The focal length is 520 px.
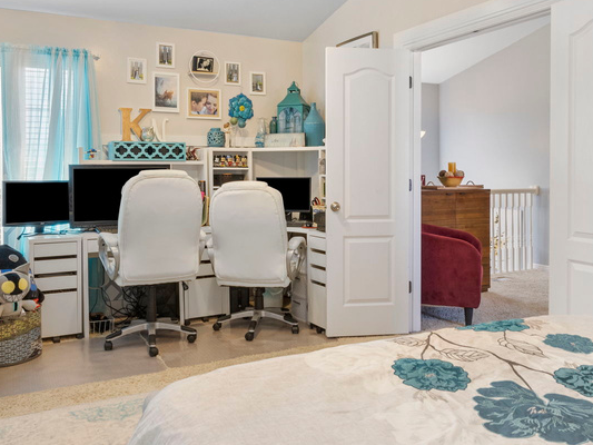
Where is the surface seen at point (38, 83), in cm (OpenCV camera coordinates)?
(-205, -111, 398)

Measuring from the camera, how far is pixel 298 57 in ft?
16.6

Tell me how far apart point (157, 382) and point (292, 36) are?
134 inches

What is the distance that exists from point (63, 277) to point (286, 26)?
2.87 m

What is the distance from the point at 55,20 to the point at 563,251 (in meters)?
3.97

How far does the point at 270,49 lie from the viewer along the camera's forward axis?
493 cm

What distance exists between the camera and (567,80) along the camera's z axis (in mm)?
2498

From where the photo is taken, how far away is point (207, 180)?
4582 millimetres

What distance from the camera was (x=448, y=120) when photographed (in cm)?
743

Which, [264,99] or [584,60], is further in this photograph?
[264,99]

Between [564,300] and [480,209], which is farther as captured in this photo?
[480,209]

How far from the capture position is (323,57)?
471 cm

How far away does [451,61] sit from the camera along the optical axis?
6800 millimetres

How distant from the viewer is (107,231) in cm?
404

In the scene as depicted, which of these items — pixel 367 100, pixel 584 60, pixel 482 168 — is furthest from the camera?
pixel 482 168

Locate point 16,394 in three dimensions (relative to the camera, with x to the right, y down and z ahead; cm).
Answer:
(-146, 88, 274)

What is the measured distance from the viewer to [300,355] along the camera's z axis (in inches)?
49.3

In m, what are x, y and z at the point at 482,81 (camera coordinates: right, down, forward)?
(2.47, -1.90, 6.87)

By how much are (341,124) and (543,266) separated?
392 centimetres

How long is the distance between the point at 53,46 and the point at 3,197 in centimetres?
129

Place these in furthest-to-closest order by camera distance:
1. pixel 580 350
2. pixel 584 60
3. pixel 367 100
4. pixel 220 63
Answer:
pixel 220 63
pixel 367 100
pixel 584 60
pixel 580 350

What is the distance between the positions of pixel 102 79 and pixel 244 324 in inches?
91.7
